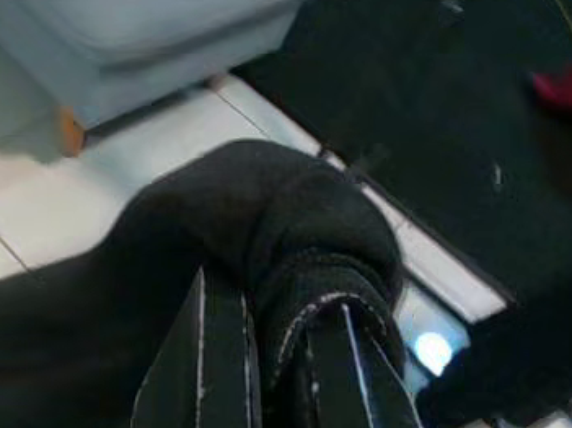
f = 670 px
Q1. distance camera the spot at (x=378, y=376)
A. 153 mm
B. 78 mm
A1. B

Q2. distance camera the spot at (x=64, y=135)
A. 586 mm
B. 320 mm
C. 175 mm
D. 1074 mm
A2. D

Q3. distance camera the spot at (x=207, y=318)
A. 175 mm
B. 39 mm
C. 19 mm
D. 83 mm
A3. D

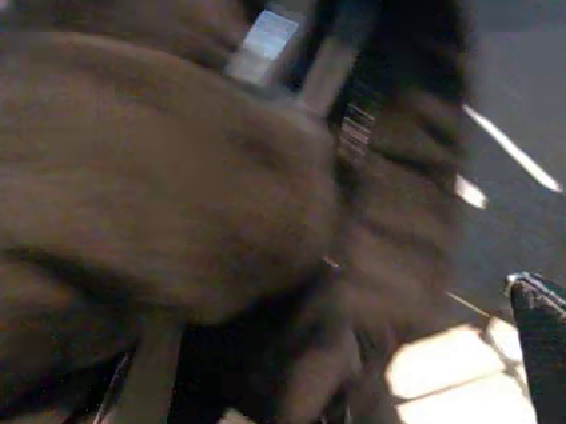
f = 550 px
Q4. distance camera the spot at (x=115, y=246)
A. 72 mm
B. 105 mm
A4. A

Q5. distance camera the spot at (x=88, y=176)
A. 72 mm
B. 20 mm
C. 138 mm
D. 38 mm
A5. A

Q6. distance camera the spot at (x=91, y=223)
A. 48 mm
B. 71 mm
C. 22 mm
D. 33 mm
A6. B

